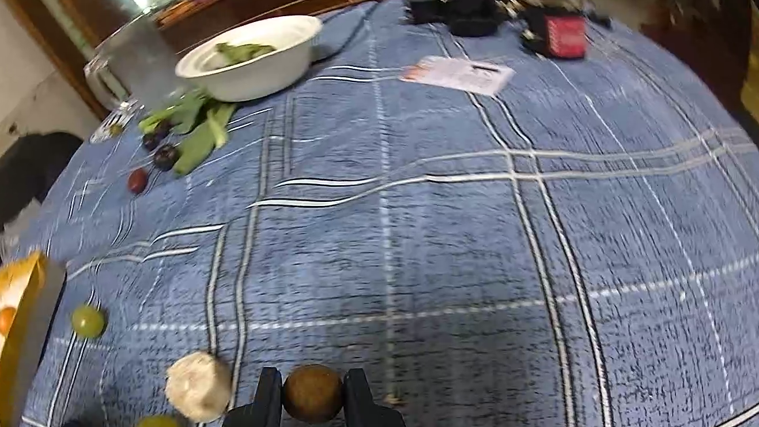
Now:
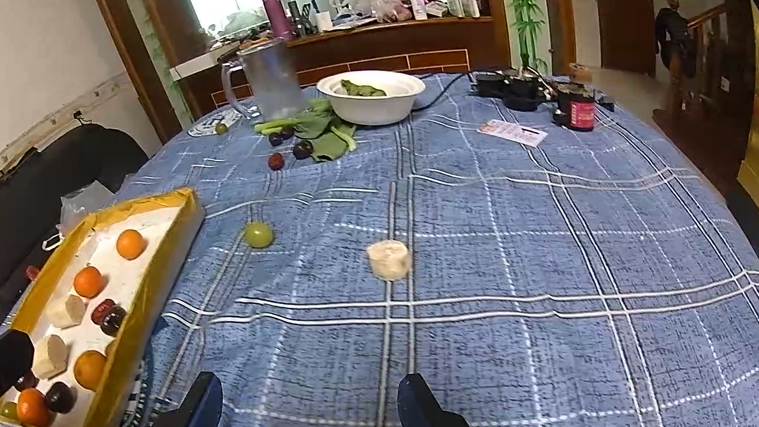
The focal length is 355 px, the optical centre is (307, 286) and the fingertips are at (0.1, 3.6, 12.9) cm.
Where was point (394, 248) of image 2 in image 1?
[196, 376]
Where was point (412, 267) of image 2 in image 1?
[234, 399]
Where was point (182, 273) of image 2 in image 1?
[37, 373]
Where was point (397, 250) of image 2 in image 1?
[199, 381]
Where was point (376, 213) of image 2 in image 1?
[191, 294]
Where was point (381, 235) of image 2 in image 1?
[198, 334]
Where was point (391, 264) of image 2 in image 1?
[191, 406]
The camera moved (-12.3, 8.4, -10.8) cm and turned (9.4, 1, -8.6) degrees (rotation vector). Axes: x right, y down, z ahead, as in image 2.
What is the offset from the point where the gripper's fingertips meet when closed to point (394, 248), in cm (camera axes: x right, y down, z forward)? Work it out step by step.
Same point in image 1: (196, 376)
Lens distortion: small
With the camera's turn undone = (196, 376) rotated by (-9.4, -1, 8.6) degrees = (165, 422)
Parallax in x = 165 − 394 = -229 px
Pixels from centre = 165 − 307 = -142 px
Depth = (focal length × move right − pixels from centre × move ahead) ÷ parallax = (355 × (-12.3) − (-142) × (-10.8)) ÷ (-229) = (-4366.5 − 1533.6) ÷ (-229) = -5900.1 ÷ (-229) = 25.8 cm
Right of the camera ≈ 6.5 cm
Down from the camera ≈ -2.8 cm
From the fingertips = (right, down, depth) − fingertips = (6.5, -2.8, 25.8) − (0.1, 3.6, 12.9) = (6.4, -6.4, 12.9) cm
Between the fingers? no
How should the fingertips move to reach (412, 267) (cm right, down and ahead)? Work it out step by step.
Same point in image 1: (234, 399)
Lens distortion: small
With the camera's turn undone = (234, 399) rotated by (-9.4, -1, 8.6) degrees = (201, 454)
Parallax in x = 201 − 412 = -211 px
Pixels from centre = 201 − 307 = -106 px
Depth = (focal length × move right − pixels from centre × move ahead) ÷ parallax = (355 × (-12.3) − (-106) × (-10.8)) ÷ (-211) = (-4366.5 − 1144.8) ÷ (-211) = -5511.3 ÷ (-211) = 26.1 cm
Right of the camera ≈ 8.0 cm
Down from the camera ≈ -1.4 cm
From the fingertips = (right, down, depth) − fingertips = (8.0, -1.4, 26.1) − (0.1, 3.6, 12.9) = (7.9, -5.0, 13.2) cm
Between the fingers? no
